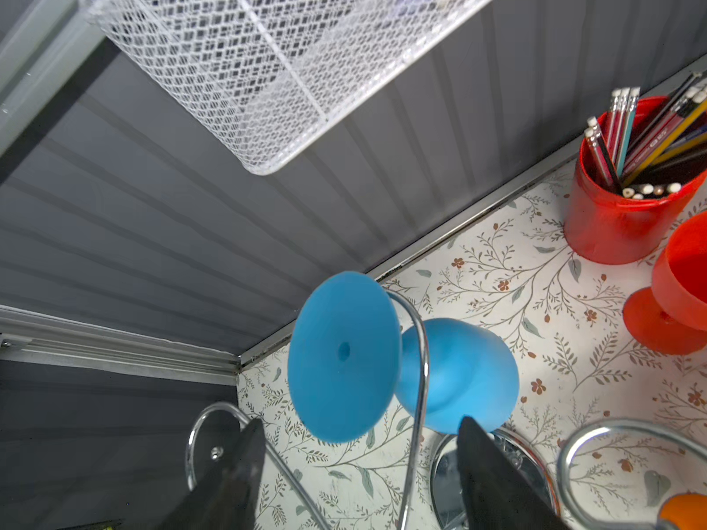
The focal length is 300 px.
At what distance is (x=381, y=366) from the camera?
130 mm

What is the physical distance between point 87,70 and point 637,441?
615 mm

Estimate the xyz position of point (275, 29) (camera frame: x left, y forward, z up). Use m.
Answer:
(0.039, 0.149, 0.110)

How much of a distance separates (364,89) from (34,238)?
392 mm

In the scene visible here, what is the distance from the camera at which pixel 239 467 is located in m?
0.08

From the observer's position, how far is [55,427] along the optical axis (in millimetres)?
399

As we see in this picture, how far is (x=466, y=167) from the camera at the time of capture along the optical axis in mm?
456

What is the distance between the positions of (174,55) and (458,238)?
1.444ft

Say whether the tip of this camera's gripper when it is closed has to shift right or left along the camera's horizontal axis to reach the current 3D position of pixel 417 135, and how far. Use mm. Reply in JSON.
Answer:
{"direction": "right", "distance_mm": 82}

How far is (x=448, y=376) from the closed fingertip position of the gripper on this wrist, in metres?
0.11

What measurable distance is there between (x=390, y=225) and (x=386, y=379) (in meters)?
0.40

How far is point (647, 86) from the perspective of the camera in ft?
1.46

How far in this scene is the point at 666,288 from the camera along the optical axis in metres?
0.23

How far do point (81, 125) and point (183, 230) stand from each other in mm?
140

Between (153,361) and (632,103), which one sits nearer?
(632,103)

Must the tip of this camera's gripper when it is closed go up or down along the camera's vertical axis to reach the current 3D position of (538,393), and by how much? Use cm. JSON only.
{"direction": "down", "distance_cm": 10.0}

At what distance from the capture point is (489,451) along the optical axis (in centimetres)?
7.6

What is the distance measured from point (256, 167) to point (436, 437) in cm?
39.3

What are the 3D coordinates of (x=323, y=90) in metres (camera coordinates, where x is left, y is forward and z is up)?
(0.018, 0.177, 0.097)

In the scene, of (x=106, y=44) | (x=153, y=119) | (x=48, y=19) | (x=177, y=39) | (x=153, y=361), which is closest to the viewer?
(x=177, y=39)

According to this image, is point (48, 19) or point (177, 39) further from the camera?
point (48, 19)

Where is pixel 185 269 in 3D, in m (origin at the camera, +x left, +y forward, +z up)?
(0.244, 0.437, -0.006)

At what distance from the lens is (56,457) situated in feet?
1.26

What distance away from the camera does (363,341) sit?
0.459 ft

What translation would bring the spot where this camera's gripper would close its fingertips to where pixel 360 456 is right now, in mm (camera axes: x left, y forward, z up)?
(-10, 357, -220)

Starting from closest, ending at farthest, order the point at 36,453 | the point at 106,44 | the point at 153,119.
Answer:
1. the point at 106,44
2. the point at 153,119
3. the point at 36,453

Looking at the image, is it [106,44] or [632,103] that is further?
[632,103]
